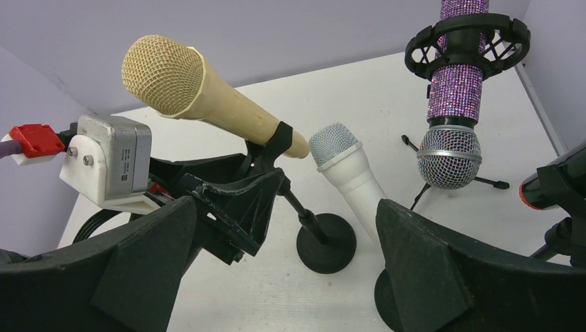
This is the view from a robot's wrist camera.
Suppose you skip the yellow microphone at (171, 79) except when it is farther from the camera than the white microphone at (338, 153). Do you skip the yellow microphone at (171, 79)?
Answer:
yes
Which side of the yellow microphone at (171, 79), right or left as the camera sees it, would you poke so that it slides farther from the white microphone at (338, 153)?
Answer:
right
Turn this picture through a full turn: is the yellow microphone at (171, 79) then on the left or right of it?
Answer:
left
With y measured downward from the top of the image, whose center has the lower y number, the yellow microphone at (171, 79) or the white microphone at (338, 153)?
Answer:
the yellow microphone
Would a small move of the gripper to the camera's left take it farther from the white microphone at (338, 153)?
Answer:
yes
